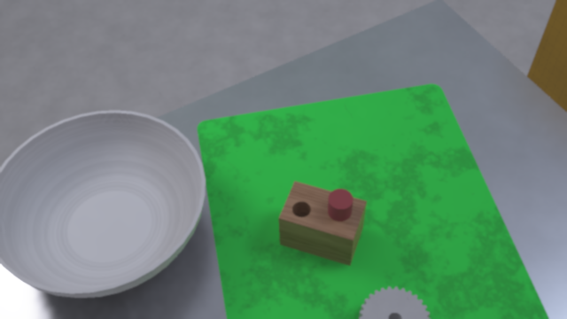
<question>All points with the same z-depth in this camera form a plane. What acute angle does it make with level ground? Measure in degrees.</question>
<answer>37</answer>
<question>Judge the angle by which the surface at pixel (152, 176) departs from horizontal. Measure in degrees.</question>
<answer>32</answer>
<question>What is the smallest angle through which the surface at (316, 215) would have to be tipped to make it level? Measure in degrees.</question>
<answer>0</answer>
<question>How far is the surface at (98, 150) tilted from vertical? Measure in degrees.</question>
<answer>43</answer>
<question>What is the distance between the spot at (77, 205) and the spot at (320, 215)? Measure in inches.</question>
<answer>9</answer>
